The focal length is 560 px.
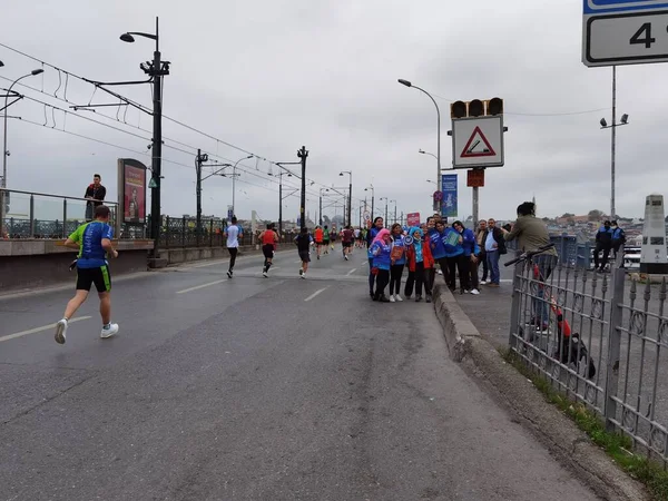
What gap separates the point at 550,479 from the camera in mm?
3465

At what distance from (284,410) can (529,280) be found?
274cm

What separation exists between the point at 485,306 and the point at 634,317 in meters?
6.90

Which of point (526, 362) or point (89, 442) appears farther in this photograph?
point (526, 362)

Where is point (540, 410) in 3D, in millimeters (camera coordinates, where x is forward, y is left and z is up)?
(4387, -1609, -1245)

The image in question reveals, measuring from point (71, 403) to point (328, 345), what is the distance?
3307 millimetres

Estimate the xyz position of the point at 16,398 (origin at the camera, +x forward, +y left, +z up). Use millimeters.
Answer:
(4848, 2737, -1270)

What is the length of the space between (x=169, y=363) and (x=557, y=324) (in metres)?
3.99

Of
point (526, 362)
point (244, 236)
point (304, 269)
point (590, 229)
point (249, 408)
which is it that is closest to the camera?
point (249, 408)

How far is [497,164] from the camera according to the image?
9281mm

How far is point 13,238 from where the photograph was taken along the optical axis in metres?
12.5

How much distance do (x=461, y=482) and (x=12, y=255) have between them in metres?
12.0

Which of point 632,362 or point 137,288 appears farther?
point 137,288

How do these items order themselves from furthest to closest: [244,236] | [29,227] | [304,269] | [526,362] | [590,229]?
[244,236], [590,229], [304,269], [29,227], [526,362]

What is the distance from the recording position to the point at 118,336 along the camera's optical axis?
7.50 m

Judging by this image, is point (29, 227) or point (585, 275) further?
point (29, 227)

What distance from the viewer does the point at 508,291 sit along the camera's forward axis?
13.3m

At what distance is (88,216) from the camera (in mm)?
15516

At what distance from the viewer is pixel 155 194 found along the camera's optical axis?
19734 millimetres

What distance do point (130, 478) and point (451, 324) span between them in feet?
17.8

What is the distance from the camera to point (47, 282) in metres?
13.6

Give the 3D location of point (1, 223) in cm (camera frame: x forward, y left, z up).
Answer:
(1232, 727, 60)

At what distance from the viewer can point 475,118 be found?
9180 millimetres
